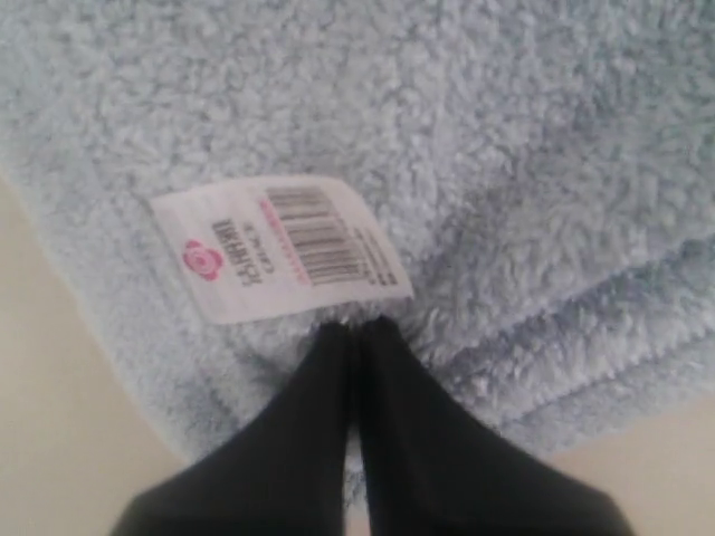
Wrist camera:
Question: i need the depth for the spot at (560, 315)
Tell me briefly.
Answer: About 11.5 centimeters from the camera.

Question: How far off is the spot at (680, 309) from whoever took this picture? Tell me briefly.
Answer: About 10.8 centimeters from the camera.

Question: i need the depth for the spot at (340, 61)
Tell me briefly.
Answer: Roughly 10.6 centimeters.

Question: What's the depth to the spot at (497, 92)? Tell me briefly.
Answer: Around 10.6 centimeters.

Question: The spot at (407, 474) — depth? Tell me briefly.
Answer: Roughly 6.2 centimeters.

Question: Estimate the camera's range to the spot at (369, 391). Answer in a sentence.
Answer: The camera is 10.1 centimeters from the spot at (369, 391).

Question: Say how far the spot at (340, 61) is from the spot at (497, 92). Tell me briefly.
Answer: approx 3.1 centimeters

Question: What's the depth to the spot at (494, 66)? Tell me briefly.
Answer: Estimated at 10.4 centimeters.

